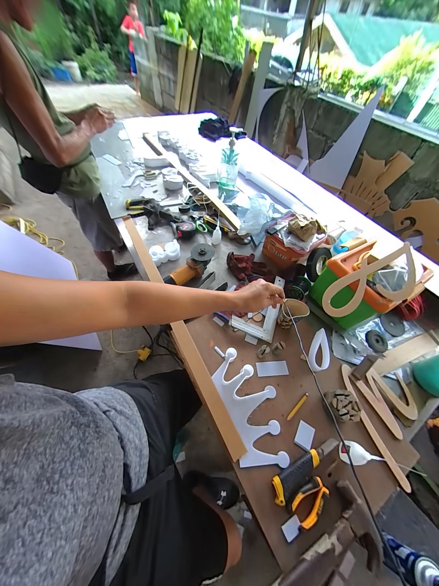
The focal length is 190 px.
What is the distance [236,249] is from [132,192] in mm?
643

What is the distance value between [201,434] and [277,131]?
9.021 feet

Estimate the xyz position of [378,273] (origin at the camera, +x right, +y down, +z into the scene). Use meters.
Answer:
(0.459, -0.056, 0.557)

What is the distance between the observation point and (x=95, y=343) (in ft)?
3.979

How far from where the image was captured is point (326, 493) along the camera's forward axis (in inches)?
16.37

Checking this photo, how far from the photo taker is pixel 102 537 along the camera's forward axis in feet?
0.882

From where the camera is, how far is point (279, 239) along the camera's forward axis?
0.753 meters

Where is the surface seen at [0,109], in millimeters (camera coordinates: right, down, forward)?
(-711, -593, 625)

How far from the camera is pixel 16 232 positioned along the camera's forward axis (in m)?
1.193

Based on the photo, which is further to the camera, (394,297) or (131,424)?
(394,297)

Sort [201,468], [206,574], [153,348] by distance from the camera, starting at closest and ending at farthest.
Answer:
[206,574]
[201,468]
[153,348]

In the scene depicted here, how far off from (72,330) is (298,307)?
55.3 cm

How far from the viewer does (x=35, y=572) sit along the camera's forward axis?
0.182 metres

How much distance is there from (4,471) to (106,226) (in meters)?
1.113

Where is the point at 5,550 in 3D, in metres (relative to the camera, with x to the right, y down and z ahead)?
(-0.202, 0.243, 0.182)

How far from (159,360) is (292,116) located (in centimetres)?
245.8

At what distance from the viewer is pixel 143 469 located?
15.08 inches

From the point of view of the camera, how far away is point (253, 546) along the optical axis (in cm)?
86.7

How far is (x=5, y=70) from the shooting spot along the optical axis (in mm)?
549

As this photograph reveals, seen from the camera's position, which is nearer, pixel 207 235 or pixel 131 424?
pixel 131 424

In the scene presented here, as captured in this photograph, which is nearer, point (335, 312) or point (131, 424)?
point (131, 424)

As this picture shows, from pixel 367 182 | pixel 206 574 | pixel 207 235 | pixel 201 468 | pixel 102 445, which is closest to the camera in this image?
pixel 102 445
